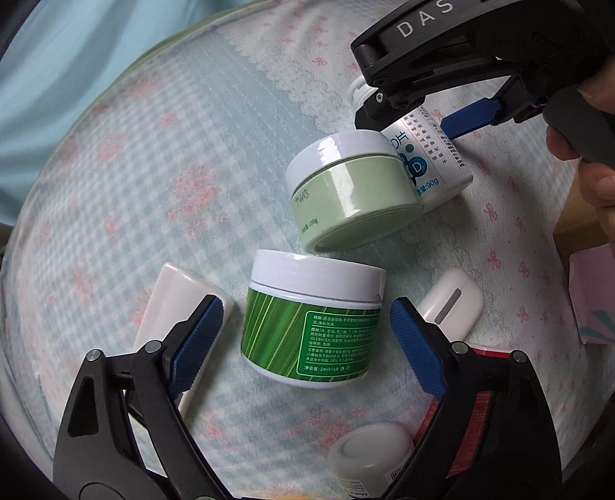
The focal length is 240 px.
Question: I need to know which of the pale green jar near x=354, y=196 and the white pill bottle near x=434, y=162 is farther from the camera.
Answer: white pill bottle

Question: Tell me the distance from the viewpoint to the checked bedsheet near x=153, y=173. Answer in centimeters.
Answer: 17.6

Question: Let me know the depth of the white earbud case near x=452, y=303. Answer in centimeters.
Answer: 12.5

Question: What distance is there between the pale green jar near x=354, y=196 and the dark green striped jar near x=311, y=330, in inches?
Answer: 2.2

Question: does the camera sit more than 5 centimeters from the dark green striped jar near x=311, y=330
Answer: yep

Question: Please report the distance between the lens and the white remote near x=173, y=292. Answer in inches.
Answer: 5.3

